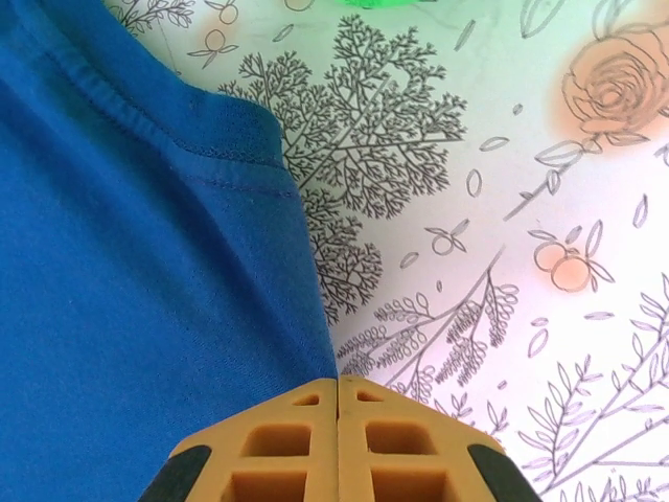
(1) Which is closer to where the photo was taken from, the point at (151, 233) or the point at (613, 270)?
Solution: point at (613, 270)
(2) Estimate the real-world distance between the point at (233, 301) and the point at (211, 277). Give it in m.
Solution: 0.011
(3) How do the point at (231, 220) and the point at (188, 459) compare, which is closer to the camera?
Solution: point at (188, 459)
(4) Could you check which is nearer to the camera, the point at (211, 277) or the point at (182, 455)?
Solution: point at (182, 455)
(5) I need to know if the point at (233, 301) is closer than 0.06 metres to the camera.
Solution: no
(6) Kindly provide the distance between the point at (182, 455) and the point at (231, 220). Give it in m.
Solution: 0.079
